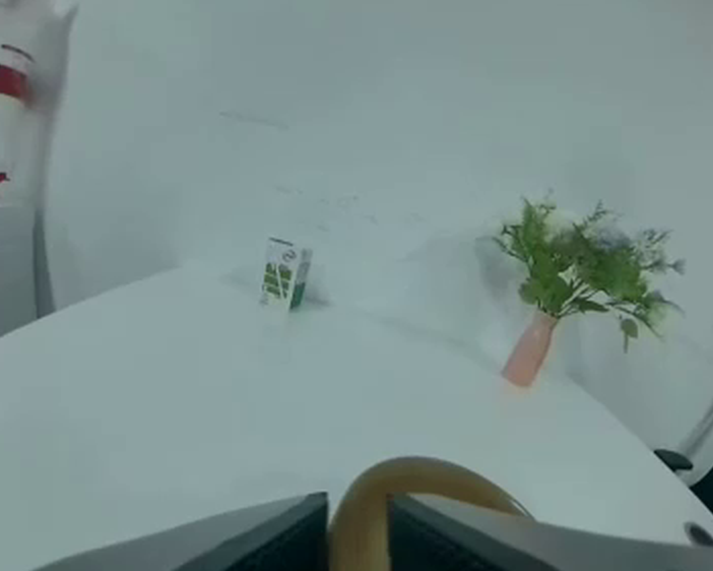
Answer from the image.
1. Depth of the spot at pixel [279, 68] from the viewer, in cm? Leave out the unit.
51.4
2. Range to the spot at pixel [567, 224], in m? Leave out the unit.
0.426
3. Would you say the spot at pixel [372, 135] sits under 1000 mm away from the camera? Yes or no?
yes
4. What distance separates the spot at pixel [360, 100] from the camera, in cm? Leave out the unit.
52.7
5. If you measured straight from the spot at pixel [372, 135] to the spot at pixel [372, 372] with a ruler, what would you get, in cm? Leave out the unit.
41.7
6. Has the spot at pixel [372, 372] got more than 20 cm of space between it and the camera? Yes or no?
yes
